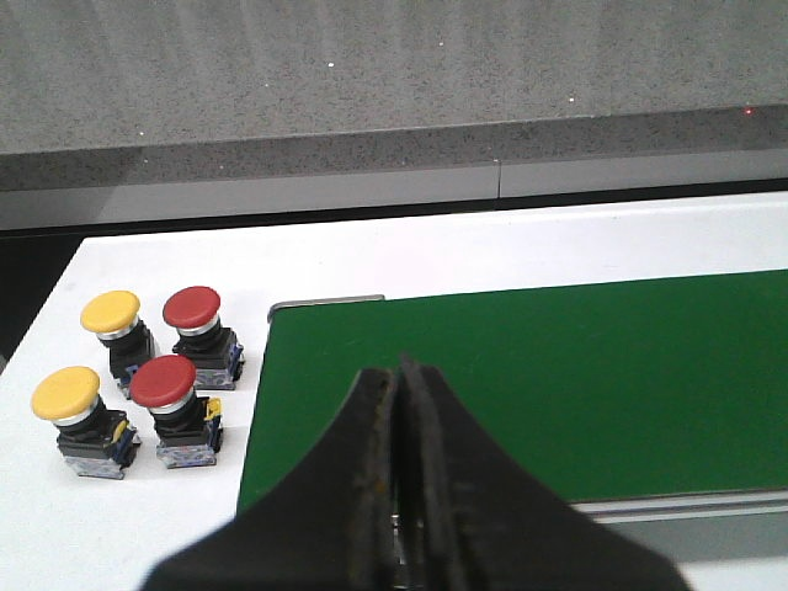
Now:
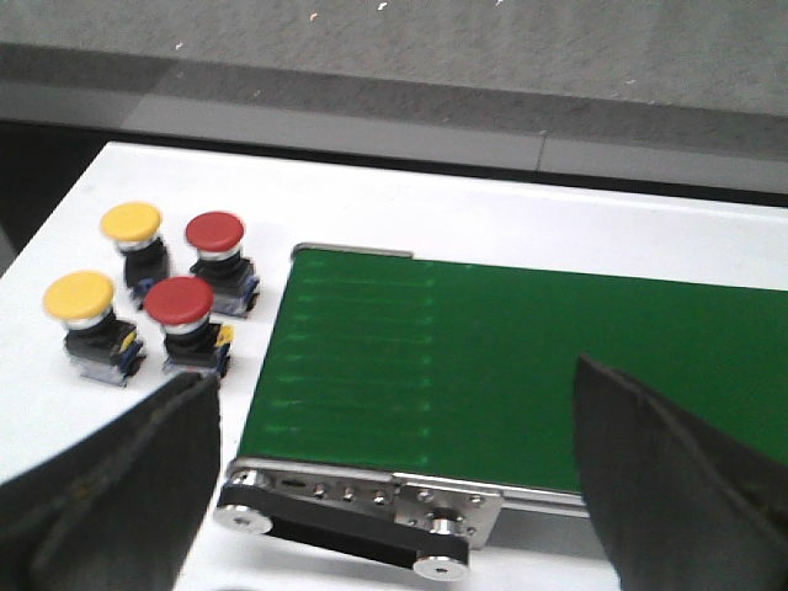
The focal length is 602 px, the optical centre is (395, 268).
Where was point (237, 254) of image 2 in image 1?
[216, 325]
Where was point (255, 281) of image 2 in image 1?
[239, 349]
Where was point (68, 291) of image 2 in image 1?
[53, 389]
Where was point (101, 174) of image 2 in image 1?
[81, 269]
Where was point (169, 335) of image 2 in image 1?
[156, 417]
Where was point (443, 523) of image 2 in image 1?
hidden
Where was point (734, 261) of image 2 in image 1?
[703, 253]
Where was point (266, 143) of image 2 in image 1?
[236, 213]
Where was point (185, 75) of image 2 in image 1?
[148, 163]
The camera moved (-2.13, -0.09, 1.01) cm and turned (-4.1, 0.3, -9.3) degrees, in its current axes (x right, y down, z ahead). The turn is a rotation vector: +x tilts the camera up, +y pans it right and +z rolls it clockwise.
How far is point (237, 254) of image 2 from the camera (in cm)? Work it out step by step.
In image 1: (216, 325)
Lens distortion: small
Corrected for the turn = (216, 325) rotated by (4.1, -0.3, 9.3) degrees = (210, 252)
Disparity in x = 210 - 237 = -27 px
Pixels from centre = 210 - 395 = -185 px
Depth = (focal length × move right - pixels from centre × move ahead) / disparity = (602 × (-2.13) - (-185) × 1.01) / (-27) = (-1282.26 - (-186.85)) / (-27) = -1095.41 / (-27) = 40.6 cm
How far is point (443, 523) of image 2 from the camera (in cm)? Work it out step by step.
In image 1: hidden, so can't triangulate
Depth ≈ 29.9 cm
